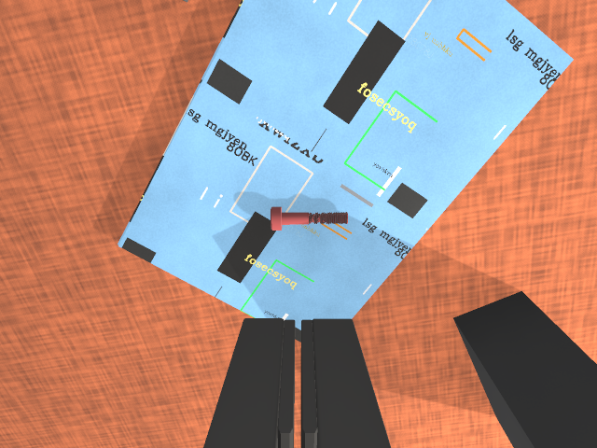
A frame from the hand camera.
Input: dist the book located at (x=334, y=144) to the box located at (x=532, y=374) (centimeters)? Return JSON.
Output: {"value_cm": 13.4}
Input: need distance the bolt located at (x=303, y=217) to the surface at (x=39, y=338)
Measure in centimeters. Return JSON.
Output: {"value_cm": 18.0}
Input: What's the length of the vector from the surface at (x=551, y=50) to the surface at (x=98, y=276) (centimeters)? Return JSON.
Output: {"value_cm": 24.3}
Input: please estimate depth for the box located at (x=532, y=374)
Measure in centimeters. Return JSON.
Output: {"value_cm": 16.0}
